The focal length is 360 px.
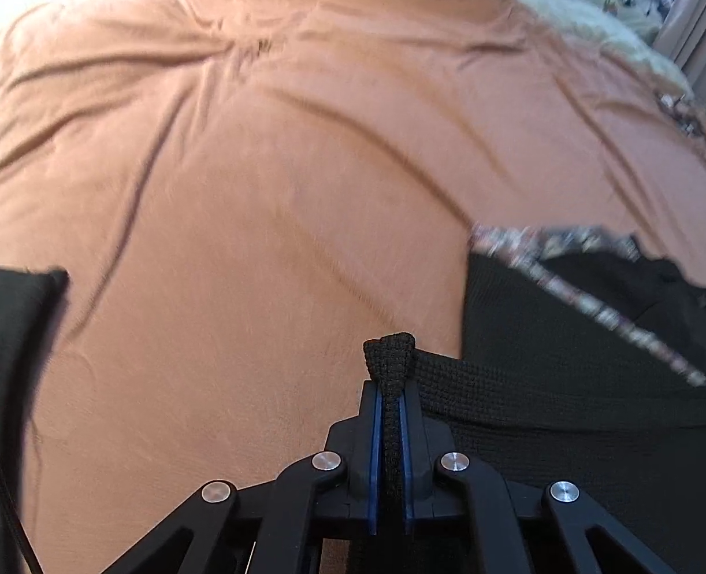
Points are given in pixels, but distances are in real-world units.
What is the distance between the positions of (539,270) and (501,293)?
3.5 centimetres

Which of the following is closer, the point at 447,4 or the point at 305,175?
the point at 305,175

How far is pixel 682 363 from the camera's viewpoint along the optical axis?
0.164m

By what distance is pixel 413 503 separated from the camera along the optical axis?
64 millimetres

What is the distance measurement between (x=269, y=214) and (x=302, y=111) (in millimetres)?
122

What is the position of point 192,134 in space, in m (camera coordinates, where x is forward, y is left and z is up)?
(0.249, 0.133, 0.123)

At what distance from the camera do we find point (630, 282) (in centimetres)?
19.6

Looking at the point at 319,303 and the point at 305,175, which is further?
the point at 305,175

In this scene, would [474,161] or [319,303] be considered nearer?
[319,303]

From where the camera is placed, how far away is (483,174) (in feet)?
0.836

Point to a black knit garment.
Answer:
(585,418)

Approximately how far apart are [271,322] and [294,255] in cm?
4.2

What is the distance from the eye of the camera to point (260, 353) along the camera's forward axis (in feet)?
0.538

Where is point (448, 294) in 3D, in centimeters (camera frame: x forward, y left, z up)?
(19.2, -5.3, -0.4)

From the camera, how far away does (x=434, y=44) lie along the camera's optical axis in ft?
1.299

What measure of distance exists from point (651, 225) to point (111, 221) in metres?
0.470

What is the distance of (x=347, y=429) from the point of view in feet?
0.299

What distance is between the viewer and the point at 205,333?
0.546ft

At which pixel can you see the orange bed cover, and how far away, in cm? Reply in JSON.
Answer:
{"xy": [267, 158], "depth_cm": 23.7}
